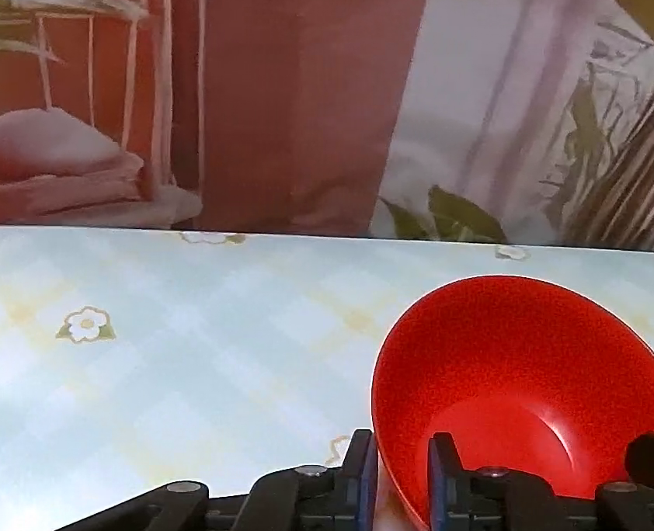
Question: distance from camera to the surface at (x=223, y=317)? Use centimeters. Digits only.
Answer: 24.5

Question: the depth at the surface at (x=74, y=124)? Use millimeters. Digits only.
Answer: 299

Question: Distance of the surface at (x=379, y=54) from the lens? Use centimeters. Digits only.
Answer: 27.8

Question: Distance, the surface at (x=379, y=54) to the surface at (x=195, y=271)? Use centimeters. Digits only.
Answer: 13.8

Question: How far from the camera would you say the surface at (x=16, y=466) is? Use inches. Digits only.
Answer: 7.3

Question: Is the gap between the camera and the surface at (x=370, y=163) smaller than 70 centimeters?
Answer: yes

